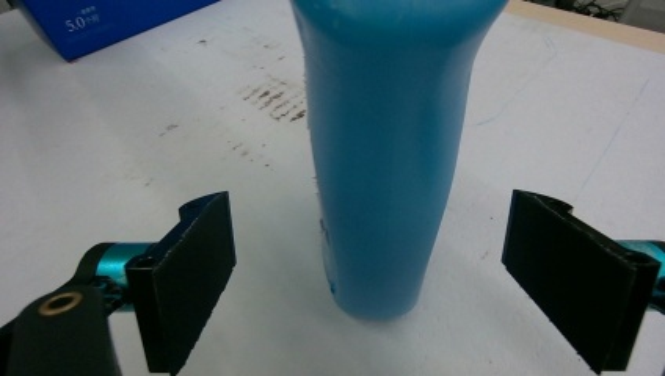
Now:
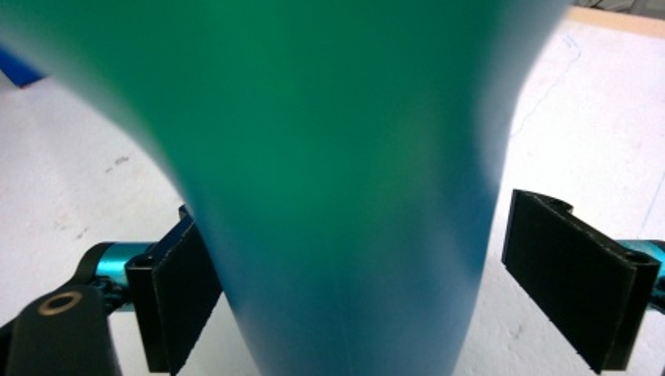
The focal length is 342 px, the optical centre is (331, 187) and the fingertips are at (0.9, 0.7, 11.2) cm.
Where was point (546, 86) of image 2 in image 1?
[525, 79]
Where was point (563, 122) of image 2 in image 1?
[535, 109]
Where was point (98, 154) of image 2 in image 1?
[150, 121]
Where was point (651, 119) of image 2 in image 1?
[601, 111]
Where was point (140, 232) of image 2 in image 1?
[198, 183]
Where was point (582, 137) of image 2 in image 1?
[548, 121]
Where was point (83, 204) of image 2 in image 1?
[145, 160]
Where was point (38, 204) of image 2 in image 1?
[106, 159]
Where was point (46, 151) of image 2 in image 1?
[104, 117]
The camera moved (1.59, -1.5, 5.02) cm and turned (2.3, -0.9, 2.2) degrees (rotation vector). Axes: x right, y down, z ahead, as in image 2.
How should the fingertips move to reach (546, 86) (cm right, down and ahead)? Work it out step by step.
Match in image 1: (525, 79)
Lens distortion: small
Without the rotation = (525, 79) rotated by (-2.3, 0.9, -2.2) degrees = (526, 86)
Shift in x = 526 - 546 = -20 px
Pixels from centre = 526 - 331 = 195 px
Depth = (focal length * move right - pixels from centre * move ahead) / shift = (342 * 1.59 - 195 * 5.02) / (-20) = (543.78 - 978.9) / (-20) = -435.12 / (-20) = 21.8 cm
Right of the camera = (x - centre x) * depth / focal length = (546 - 331) * 21.8 / 342 = 13.7 cm
Down from the camera = (y - centre y) * depth / focal length = (86 - 187) * 21.8 / 342 = -6.4 cm
From the fingertips = (right, down, depth) - fingertips = (13.7, -6.4, 21.8) - (0.9, 0.7, 11.2) = (12.8, -7.1, 10.6) cm
Between the fingers? no
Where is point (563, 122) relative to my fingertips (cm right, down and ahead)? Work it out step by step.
Match in image 1: (535, 109)
Lens distortion: small
Without the rotation = (535, 109) rotated by (-2.3, 0.9, -2.2) degrees = (538, 115)
Shift in x = 538 - 563 = -25 px
Pixels from centre = 538 - 331 = 207 px
Depth = (focal length * move right - pixels from centre * move ahead) / shift = (342 * 1.59 - 207 * 5.02) / (-25) = (543.78 - 1039.14) / (-25) = -495.36 / (-25) = 19.8 cm
Right of the camera ~ 13.6 cm
Down from the camera ~ -3.8 cm
From the fingertips = (right, down, depth) - fingertips = (13.6, -3.8, 19.8) - (0.9, 0.7, 11.2) = (12.7, -4.5, 8.6) cm
Between the fingers? no
